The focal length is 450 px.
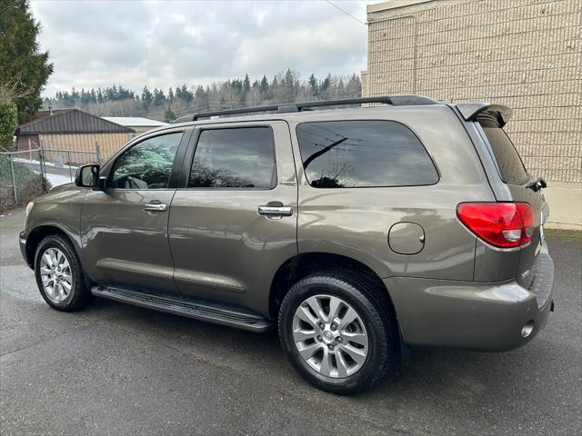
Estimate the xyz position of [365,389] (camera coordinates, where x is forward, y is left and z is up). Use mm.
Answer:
(2871, -470, -1087)

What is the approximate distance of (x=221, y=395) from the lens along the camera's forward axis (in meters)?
2.97

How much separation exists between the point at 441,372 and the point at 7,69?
32.2 m

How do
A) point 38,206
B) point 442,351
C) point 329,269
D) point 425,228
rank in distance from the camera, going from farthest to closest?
point 38,206, point 442,351, point 329,269, point 425,228

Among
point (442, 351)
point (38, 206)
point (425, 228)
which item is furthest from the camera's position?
point (38, 206)

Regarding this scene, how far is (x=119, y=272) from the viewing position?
3.97m

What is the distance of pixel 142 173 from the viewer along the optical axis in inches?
154

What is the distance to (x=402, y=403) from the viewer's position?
2855 millimetres

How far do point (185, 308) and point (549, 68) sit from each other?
719 cm

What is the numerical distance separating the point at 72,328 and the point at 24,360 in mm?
617

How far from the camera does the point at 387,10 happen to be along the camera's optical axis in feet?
28.5

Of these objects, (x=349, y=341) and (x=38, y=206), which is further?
(x=38, y=206)

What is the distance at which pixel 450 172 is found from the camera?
2.60 metres

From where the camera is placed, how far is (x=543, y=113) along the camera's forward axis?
7621 mm

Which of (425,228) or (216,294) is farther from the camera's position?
(216,294)

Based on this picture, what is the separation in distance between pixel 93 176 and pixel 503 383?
3.75 metres

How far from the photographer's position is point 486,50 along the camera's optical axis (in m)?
7.92

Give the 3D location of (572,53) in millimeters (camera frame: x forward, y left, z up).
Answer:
(7309, -4543, 2664)

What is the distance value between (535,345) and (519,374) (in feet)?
1.86

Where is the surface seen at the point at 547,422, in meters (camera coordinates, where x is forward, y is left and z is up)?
(2.62, -1.49, -1.19)

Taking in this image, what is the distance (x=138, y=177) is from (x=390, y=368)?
8.48ft

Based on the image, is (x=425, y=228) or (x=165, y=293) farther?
(x=165, y=293)

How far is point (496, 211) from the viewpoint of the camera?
2.47m
